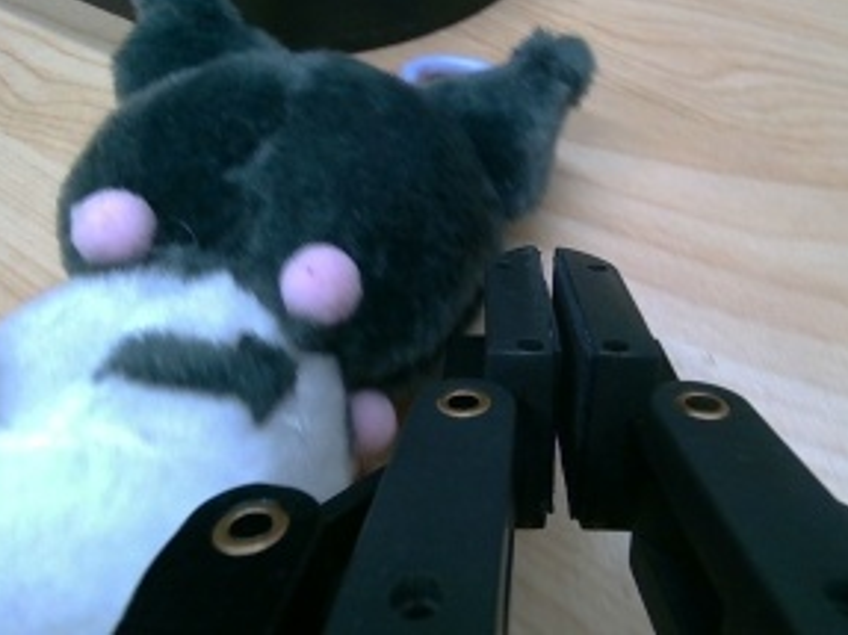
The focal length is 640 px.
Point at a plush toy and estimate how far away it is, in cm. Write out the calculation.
Position in the image: (296, 190)
Edge pixels: (68, 181), (379, 444)
Apparent span = sqrt((379 - 68)^2 + (444 - 181)^2) = 407 px
True span ≈ 5.7 cm
Depth = focal length * true span / apparent span = 640 * 5.7 / 407 = 9.0 cm
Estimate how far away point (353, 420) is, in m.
0.095
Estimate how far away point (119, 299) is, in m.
0.076
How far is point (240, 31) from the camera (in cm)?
12.6
